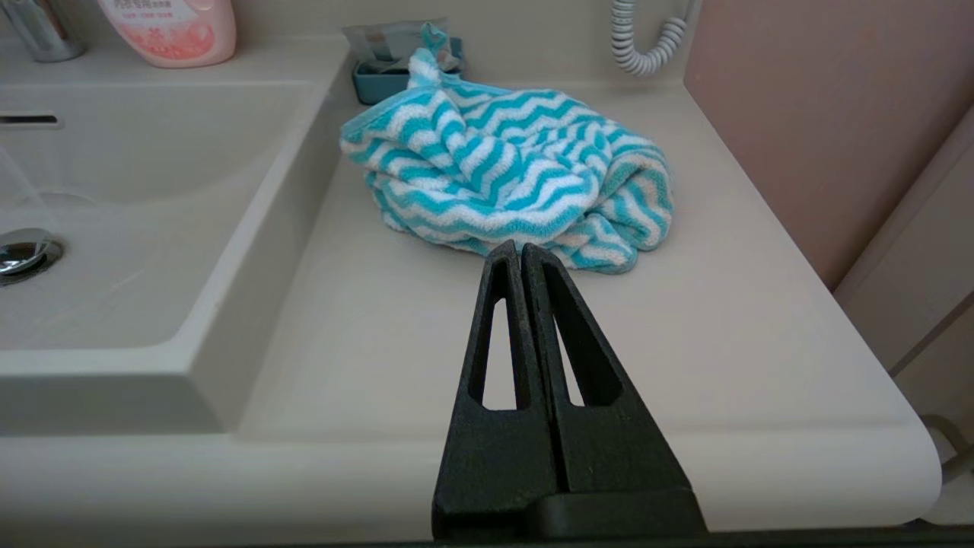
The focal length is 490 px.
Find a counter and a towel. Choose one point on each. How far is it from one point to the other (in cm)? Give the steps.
Counter: pixel (380, 343), depth ≈ 32.0 cm
Towel: pixel (510, 167), depth ≈ 30.9 cm
Offset across the image ≈ 14.1 cm
Depth offset = 32.0 - 30.9 = 1.1 cm
Total distance = sqrt(offset across the image^2 + depth offset^2) = sqrt(14.1^2 + 1.1^2) = 14.1 cm
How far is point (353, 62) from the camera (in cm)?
49.5
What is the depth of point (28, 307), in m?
0.40
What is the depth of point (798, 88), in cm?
55.7
